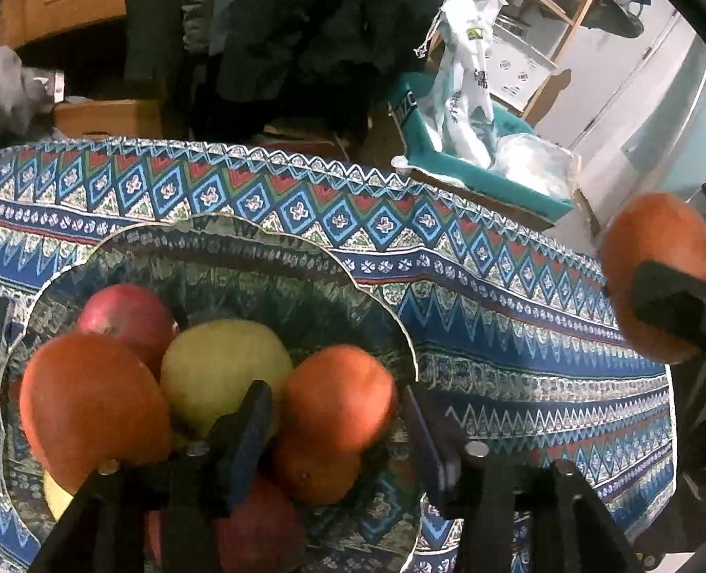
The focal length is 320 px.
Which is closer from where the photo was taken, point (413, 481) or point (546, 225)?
point (413, 481)

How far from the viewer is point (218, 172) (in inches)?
9.07

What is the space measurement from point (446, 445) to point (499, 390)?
0.566ft

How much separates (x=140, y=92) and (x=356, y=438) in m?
0.73

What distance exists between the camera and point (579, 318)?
0.32m

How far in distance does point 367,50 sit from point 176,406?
52.3cm

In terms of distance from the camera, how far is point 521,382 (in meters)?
0.24

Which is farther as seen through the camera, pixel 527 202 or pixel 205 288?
pixel 527 202

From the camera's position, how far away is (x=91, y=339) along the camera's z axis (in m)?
0.08

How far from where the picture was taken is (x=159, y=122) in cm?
50.5

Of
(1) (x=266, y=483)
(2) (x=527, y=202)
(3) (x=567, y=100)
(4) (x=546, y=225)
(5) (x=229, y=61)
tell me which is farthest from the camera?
(3) (x=567, y=100)

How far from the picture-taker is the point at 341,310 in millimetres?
176

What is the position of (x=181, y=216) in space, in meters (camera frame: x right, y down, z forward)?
(-0.131, -0.056, 0.212)

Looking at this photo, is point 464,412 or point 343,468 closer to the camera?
point 343,468

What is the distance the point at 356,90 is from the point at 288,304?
450 mm

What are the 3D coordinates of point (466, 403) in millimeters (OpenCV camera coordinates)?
(76, 76, 188)

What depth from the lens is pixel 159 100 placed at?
0.47 metres

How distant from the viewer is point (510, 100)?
0.58 metres

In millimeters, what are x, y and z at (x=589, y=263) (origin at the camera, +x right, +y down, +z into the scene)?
(332, -39, 349)

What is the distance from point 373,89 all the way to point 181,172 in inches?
15.26

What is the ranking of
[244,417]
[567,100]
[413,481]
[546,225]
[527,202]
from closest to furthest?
[244,417] → [413,481] → [527,202] → [546,225] → [567,100]

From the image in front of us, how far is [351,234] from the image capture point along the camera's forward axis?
9.71 inches

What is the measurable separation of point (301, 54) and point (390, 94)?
0.547 feet
